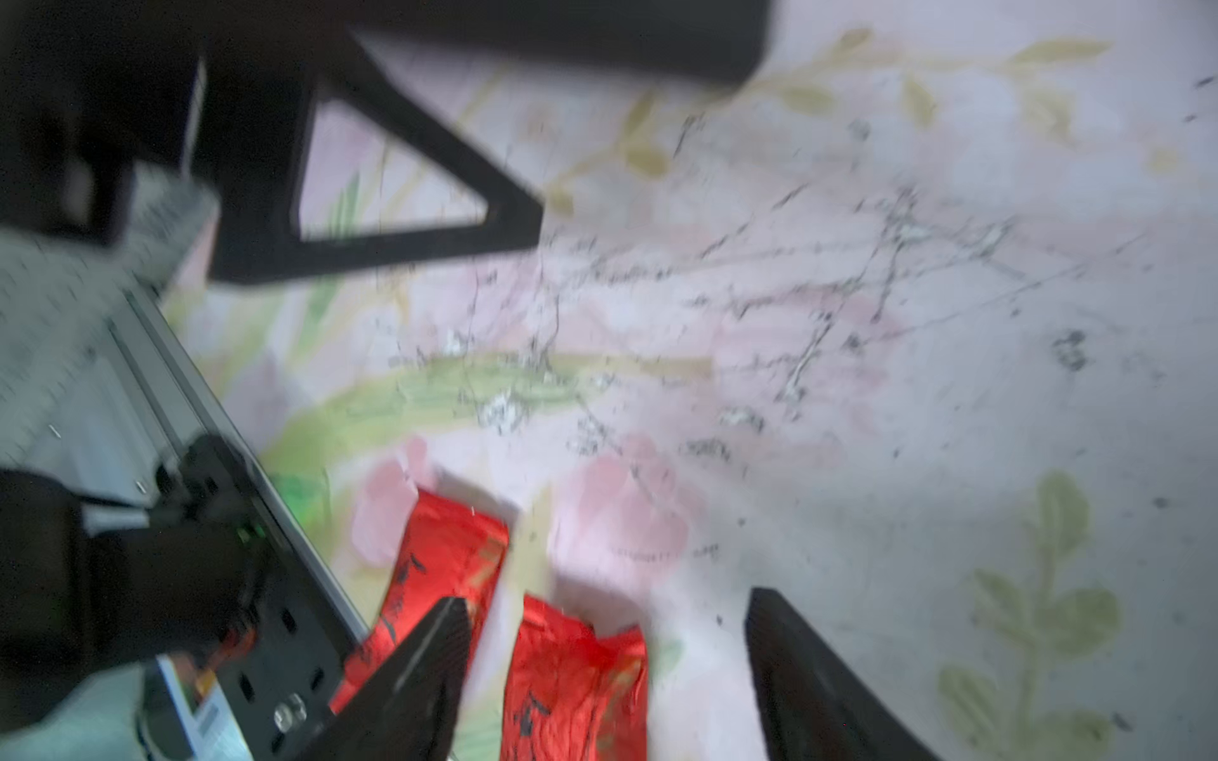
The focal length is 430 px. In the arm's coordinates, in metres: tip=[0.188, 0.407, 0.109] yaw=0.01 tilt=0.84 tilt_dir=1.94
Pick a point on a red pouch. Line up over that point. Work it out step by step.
Red pouch: pixel (577, 677)
Spot straight below the gripper: (684, 572)
Offset right in the picture ≈ -0.036 m
Offset up in the picture ≈ -0.033 m
Picture right, in the arm's axes = (cos(yaw), sin(yaw)) = (cos(0.01), sin(0.01)) = (1.000, 0.010)
Picture up, in the arm's axes = (-sin(yaw), cos(yaw)) = (-0.010, 1.000)
Move = offset right × picture right + offset up × picture up = -0.036 × (1.000, 0.010) + (-0.033) × (-0.010, 1.000) = (-0.036, -0.033) m
Goal = tip + move = (0.188, 0.407) + (-0.036, -0.033) = (0.152, 0.374) m
Distance to move = √((-0.036)² + (-0.033)²) = 0.049 m
Lined up already (within 0.02 m)? 0.049 ≥ 0.02, so no
